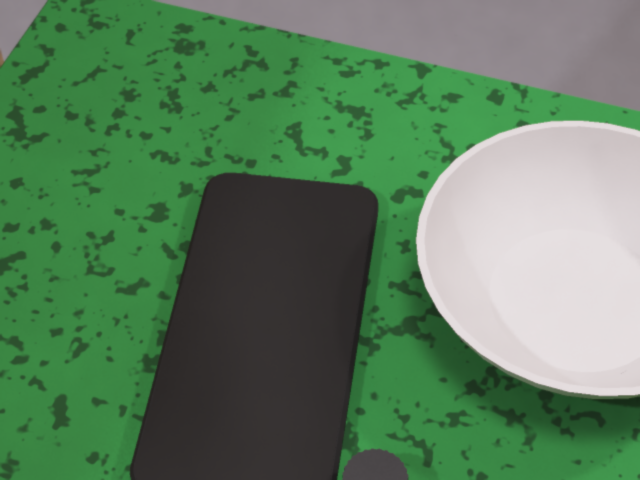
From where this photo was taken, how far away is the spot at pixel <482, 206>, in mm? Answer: 521
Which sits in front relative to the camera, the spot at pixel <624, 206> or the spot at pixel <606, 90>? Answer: spot at pixel <624, 206>
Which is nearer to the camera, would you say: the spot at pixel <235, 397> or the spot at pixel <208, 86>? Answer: spot at pixel <235, 397>
